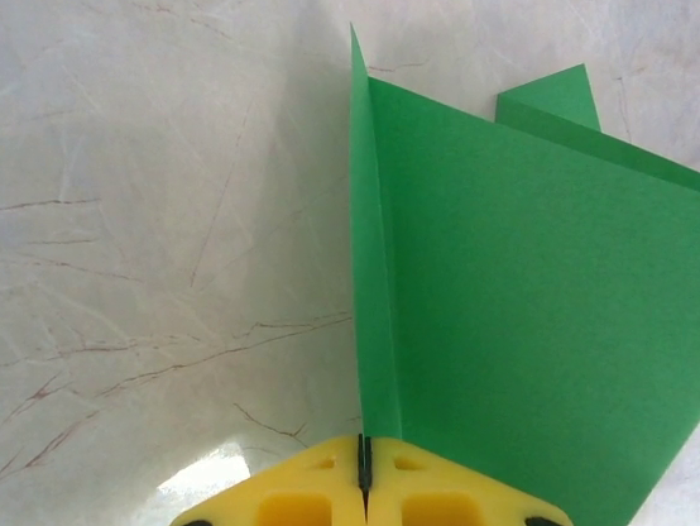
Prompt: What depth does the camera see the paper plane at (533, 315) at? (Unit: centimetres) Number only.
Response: 9.8

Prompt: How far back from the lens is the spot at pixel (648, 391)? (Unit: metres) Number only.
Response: 0.091

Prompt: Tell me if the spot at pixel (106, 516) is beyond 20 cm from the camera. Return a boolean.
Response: false

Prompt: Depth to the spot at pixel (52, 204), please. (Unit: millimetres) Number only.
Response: 82

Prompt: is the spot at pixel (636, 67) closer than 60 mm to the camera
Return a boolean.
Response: false

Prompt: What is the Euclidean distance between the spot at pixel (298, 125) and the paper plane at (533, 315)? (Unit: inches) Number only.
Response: 2.4

